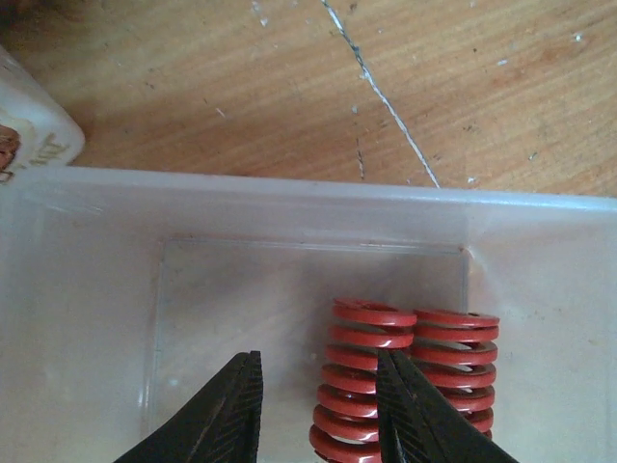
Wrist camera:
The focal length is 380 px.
Q1. In this picture, how far from the camera is the point at (108, 319) (cm)?
A1. around 11.4cm

Q2. Tell me: the point at (528, 87) or the point at (434, 204), which is nearer the camera?
A2. the point at (434, 204)

Q3. From this vantage point, how far off is the point at (593, 329) (cm)?
A3. around 15.9cm

